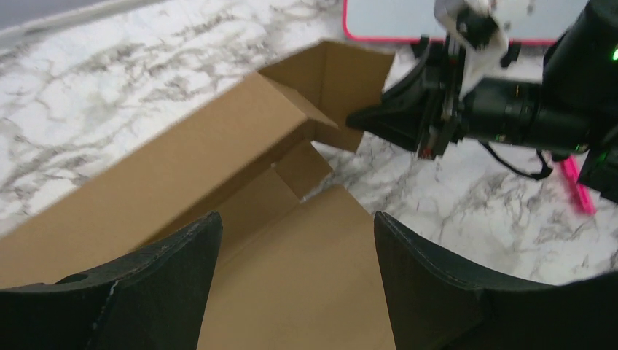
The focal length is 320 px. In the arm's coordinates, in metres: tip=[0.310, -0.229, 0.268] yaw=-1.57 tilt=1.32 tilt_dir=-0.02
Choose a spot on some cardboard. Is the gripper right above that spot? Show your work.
Cardboard: at (235, 163)
Spot straight below the gripper: (281, 283)
Offset right in the picture ≈ -0.038 m
Offset up in the picture ≈ 0.050 m
Picture right, in the arm's axes = (cos(yaw), sin(yaw)) = (cos(-1.57), sin(-1.57)) = (0.001, -1.000)
Picture up, in the arm's axes = (-sin(yaw), cos(yaw)) = (1.000, 0.001)
Move = offset right × picture right + offset up × picture up = -0.038 × (0.001, -1.000) + 0.050 × (1.000, 0.001) = (0.050, 0.038) m
New position = tip + move = (0.310, -0.229) + (0.050, 0.038) = (0.360, -0.191) m
Length of the move = √(0.050² + 0.038²) = 0.063 m
Lined up (within 0.02 m)? 0.063 ≥ 0.02, so no
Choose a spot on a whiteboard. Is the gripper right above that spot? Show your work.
Whiteboard: at (378, 20)
Spot straight below the gripper: (281, 283)
Offset right in the picture ≈ 0.128 m
Offset up in the picture ≈ 0.369 m
Picture right, in the arm's axes = (cos(yaw), sin(yaw)) = (cos(-1.57), sin(-1.57)) = (0.001, -1.000)
Picture up, in the arm's axes = (-sin(yaw), cos(yaw)) = (1.000, 0.001)
Move = offset right × picture right + offset up × picture up = 0.128 × (0.001, -1.000) + 0.369 × (1.000, 0.001) = (0.369, -0.128) m
New position = tip + move = (0.310, -0.229) + (0.369, -0.128) = (0.679, -0.357) m
Length of the move = √(0.369² + (-0.128)²) = 0.391 m
Lined up (within 0.02 m)? 0.391 ≥ 0.02, so no
